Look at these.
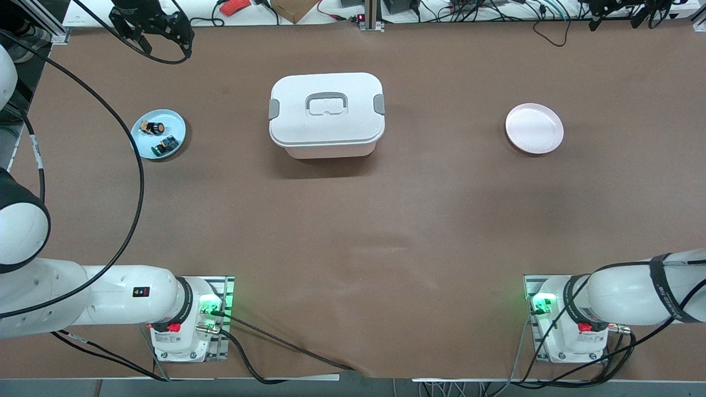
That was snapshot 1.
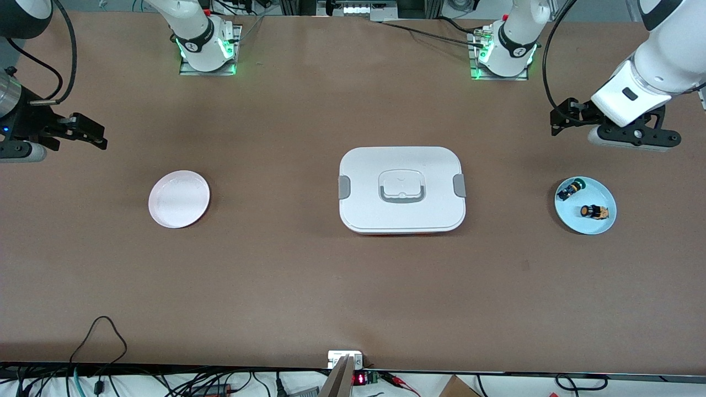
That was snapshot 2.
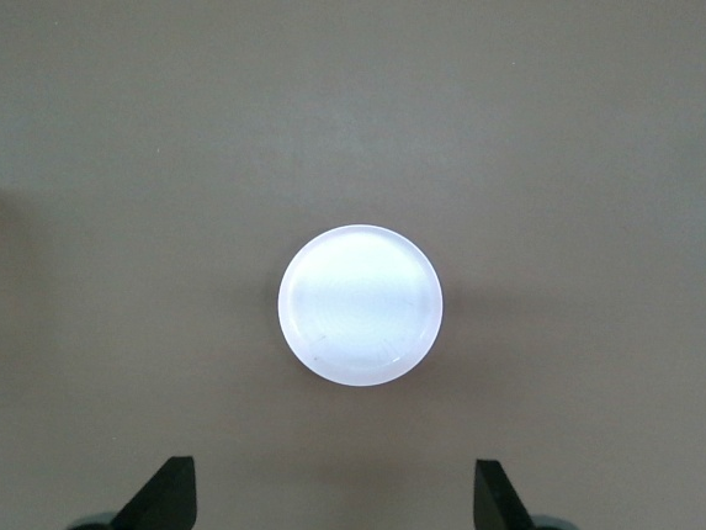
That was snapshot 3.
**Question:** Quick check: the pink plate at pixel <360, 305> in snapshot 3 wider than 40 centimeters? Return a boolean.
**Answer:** false

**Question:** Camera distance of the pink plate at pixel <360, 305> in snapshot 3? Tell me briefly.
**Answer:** About 54.7 centimeters from the camera.

